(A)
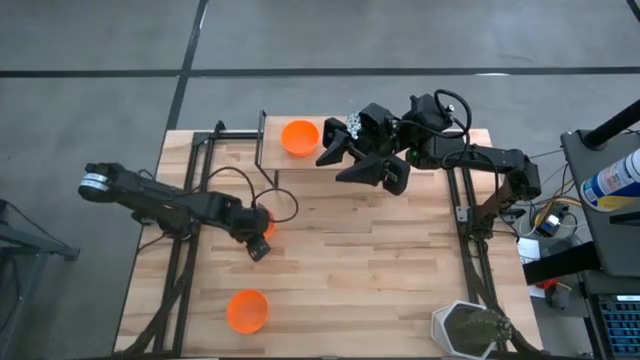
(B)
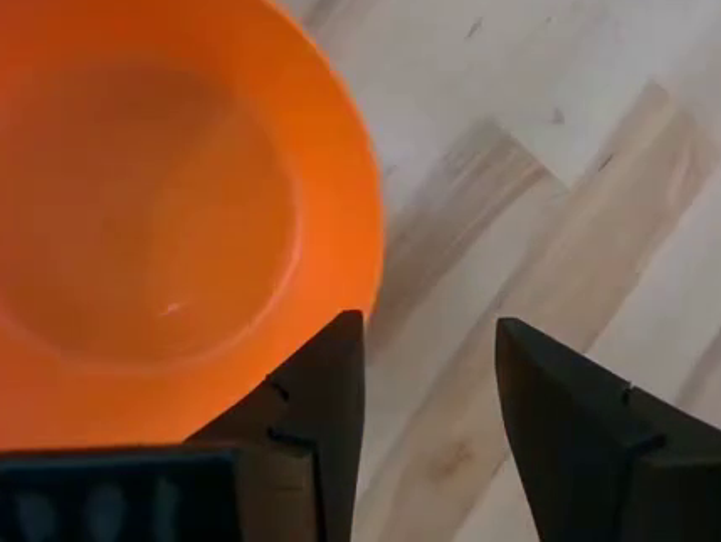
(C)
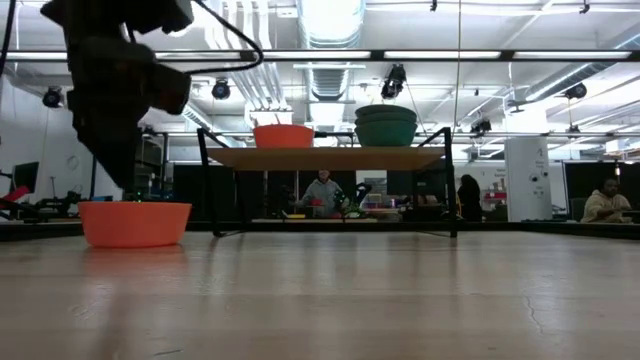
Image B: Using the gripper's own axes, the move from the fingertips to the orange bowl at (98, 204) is 9.1 cm left, 1.4 cm up and 5.0 cm forward.
